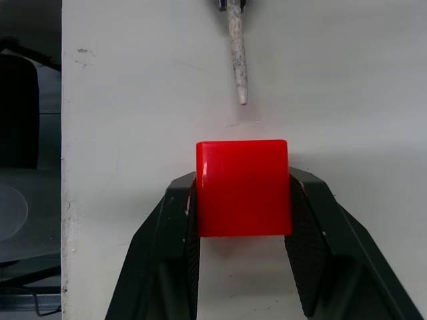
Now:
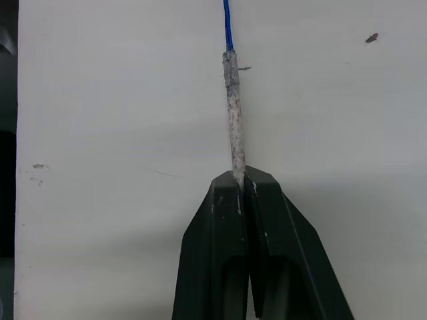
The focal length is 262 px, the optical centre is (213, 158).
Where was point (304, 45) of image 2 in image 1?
out of view
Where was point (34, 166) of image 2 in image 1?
[78, 50]
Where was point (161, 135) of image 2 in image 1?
[202, 30]
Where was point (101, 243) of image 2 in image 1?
[139, 123]
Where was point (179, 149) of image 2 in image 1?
[217, 45]
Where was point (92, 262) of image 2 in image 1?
[131, 139]
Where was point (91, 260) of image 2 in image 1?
[130, 137]
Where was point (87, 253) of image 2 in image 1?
[127, 132]
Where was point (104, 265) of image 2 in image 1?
[142, 142]
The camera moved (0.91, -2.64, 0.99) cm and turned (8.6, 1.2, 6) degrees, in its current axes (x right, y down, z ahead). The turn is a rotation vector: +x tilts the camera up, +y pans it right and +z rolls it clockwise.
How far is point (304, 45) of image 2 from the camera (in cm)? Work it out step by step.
Same point in image 1: out of view, so can't triangulate
Depth ≈ 11.4 cm
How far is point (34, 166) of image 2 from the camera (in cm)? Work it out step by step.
Same point in image 1: (78, 50)
Lens distortion: small
Without the rotation = (78, 50) rotated by (-8.6, -1.2, -6) degrees = (69, 107)
Parallax in y = 107 − 166 = -59 px
Pixels from centre = 107 − 158 = -51 px
Depth = (focal length × move down − pixels from centre × move ahead) ÷ parallax = (262 × (-2.64) − (-51) × 0.99) ÷ (-59) = (-691.68 − (-50.49)) ÷ (-59) = -641.19 ÷ (-59) = 10.9 cm
